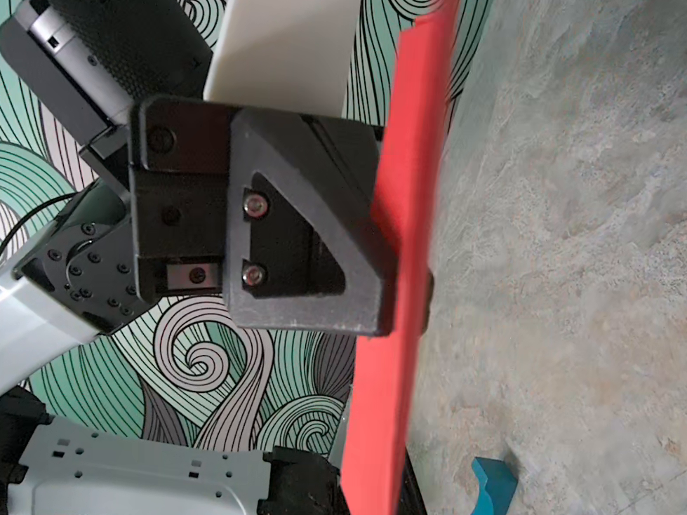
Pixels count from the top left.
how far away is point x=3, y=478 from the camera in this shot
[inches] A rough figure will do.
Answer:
approx. 15 in
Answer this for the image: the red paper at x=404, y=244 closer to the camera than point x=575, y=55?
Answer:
yes
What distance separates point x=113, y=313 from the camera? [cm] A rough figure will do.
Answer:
approx. 27 cm
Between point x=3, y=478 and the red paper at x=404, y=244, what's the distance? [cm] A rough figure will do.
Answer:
approx. 42 cm
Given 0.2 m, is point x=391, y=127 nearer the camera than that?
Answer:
yes
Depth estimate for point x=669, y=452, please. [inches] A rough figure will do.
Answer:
approx. 8 in
